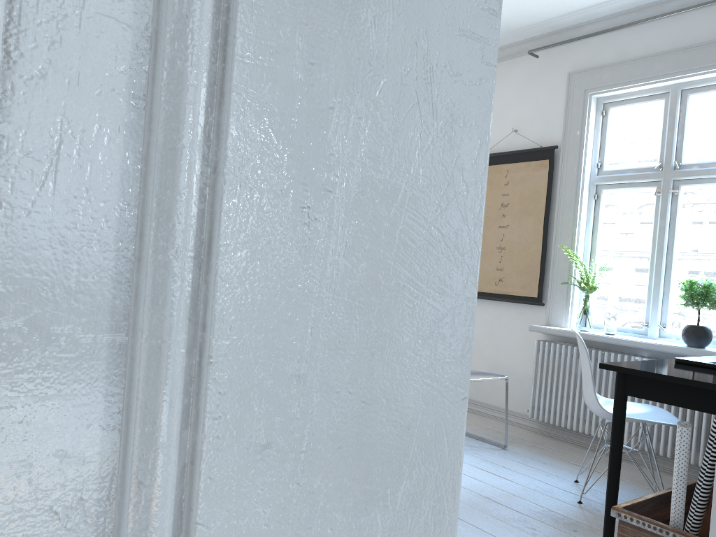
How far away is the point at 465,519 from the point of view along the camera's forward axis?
2.66 metres

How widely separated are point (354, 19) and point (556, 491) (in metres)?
3.30

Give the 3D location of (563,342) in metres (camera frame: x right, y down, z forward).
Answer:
(1.42, 0.43, 4.28)

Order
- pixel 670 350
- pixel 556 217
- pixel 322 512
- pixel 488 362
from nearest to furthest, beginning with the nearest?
pixel 322 512 → pixel 670 350 → pixel 556 217 → pixel 488 362

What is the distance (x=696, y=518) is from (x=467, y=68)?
2187 mm

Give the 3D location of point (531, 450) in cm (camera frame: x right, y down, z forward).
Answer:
(108, 106, 386)

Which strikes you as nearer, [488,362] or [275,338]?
[275,338]

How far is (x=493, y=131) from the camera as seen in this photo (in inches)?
192

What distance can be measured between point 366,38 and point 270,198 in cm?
7

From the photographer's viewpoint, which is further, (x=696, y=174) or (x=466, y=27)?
(x=696, y=174)

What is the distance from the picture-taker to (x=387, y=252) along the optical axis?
231mm

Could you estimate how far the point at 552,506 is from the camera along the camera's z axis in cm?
291

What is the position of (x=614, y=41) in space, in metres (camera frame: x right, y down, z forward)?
(1.70, -1.58, 4.10)

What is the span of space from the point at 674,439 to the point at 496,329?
1.51 metres

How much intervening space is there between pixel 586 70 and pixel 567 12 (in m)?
0.41

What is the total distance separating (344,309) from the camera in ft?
0.72

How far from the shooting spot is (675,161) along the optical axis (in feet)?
12.5

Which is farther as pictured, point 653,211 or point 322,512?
point 653,211

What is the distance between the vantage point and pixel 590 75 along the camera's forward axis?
4.21 m

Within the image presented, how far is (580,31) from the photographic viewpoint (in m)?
4.23

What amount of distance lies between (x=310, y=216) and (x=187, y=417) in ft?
0.25

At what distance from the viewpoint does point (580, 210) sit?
424 cm

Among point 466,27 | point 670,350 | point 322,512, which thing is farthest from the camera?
point 670,350
